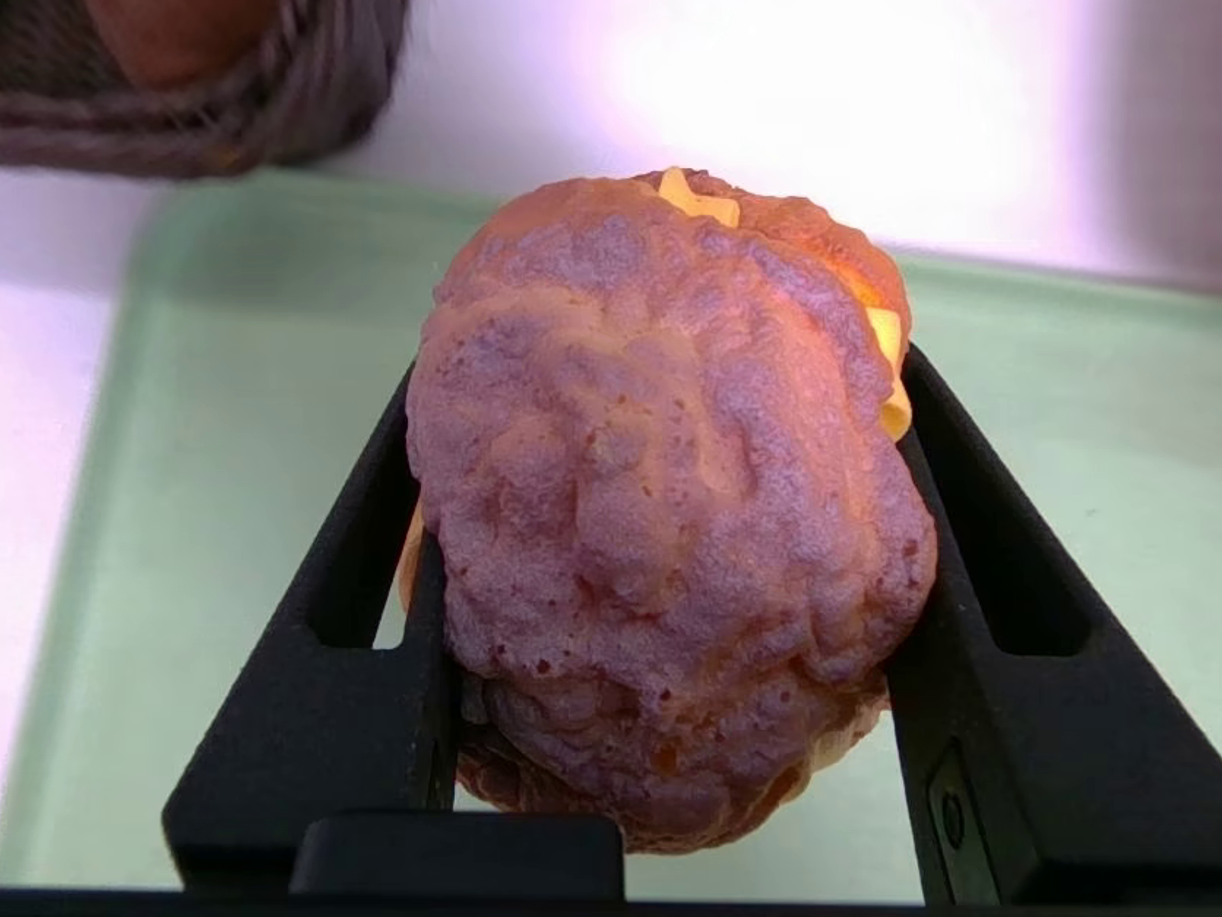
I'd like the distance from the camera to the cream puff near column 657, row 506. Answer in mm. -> 83 millimetres
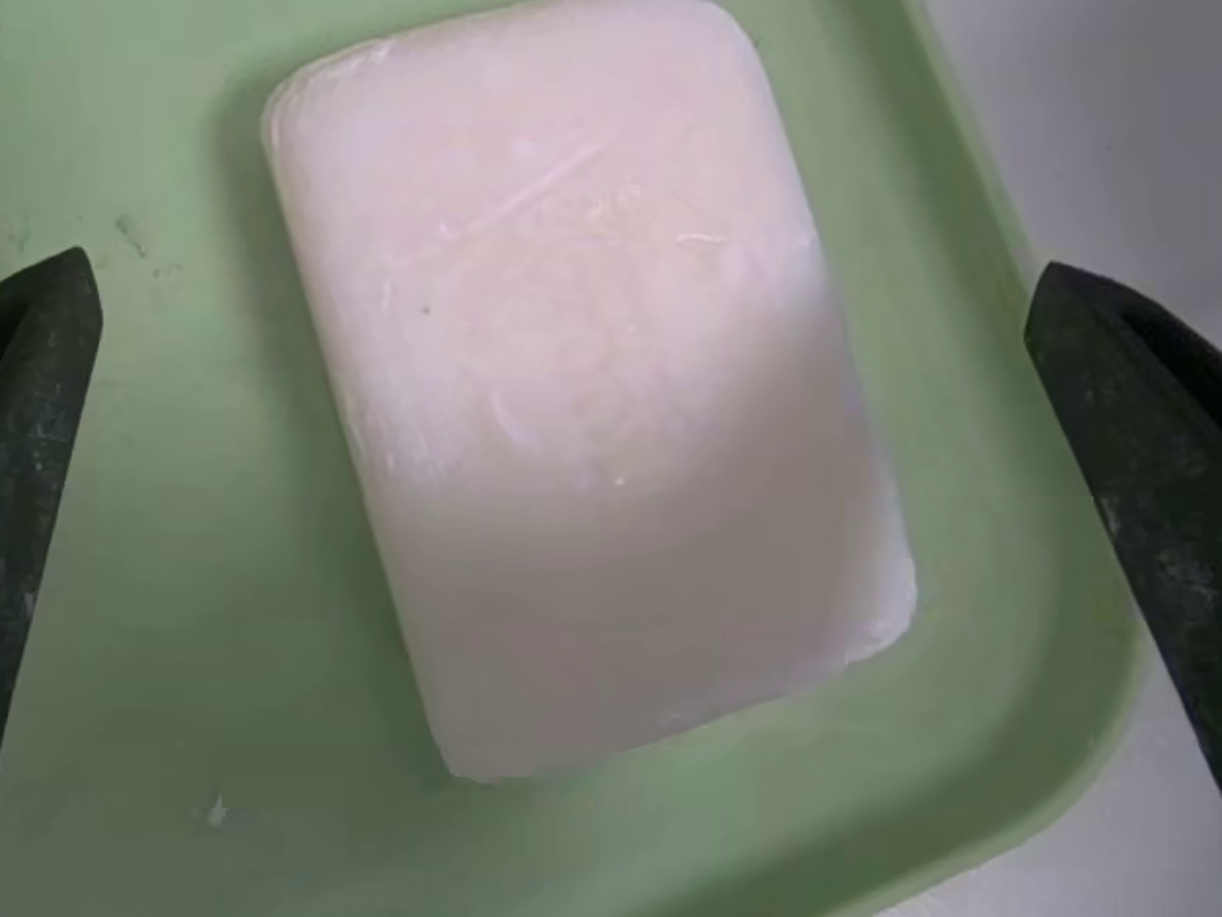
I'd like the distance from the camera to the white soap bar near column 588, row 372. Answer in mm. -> 142 millimetres
